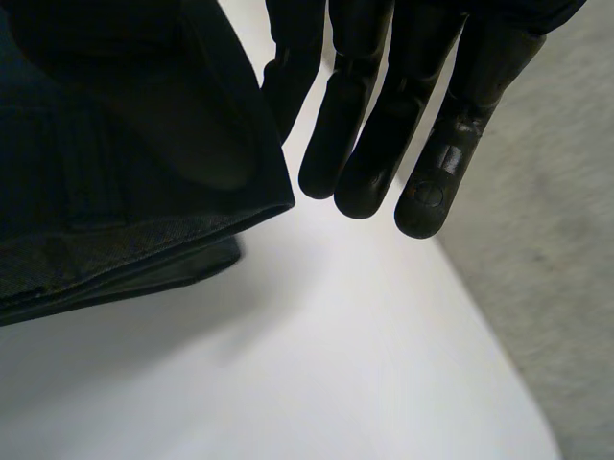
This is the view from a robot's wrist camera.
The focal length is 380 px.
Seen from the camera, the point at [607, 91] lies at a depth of 43 centimetres.
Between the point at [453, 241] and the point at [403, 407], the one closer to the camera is the point at [403, 407].
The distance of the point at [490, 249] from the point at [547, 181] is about 11 centimetres.
